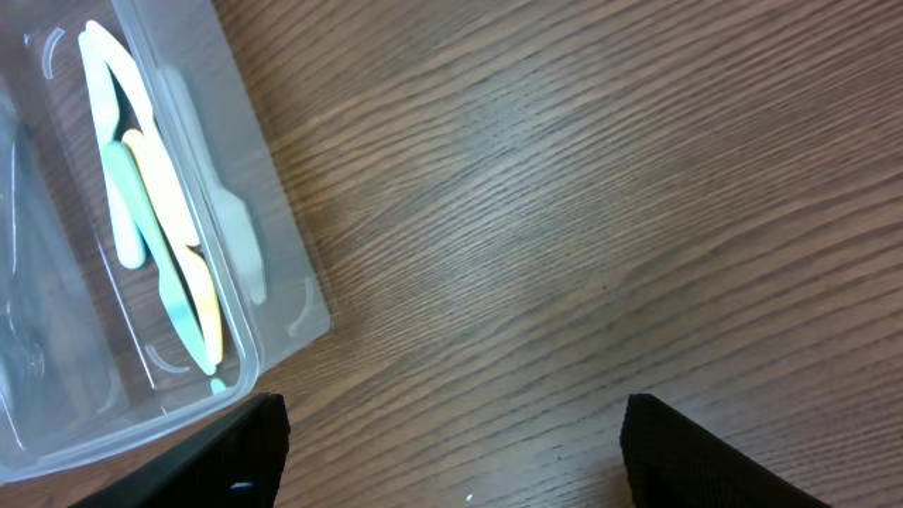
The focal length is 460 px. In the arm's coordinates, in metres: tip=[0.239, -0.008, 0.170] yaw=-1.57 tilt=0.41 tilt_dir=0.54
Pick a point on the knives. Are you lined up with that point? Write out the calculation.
Knives: at (155, 212)
Spot straight below the gripper: (515, 289)
Error right in the picture ≈ -0.250 m
Error up in the picture ≈ 0.043 m
Picture right, in the arm's axes = (cos(yaw), sin(yaw)) = (cos(-1.57), sin(-1.57)) = (0.001, -1.000)
Picture up, in the arm's axes = (-sin(yaw), cos(yaw)) = (1.000, 0.001)
Move = error right × picture right + error up × picture up = -0.250 × (0.001, -1.000) + 0.043 × (1.000, 0.001) = (0.043, 0.250) m
Target = tip + move = (0.239, -0.008) + (0.043, 0.250) = (0.282, 0.242) m
Distance to move = √(0.043² + 0.250²) = 0.254 m
Lined up (within 0.02 m)? 0.254 ≥ 0.02, so no
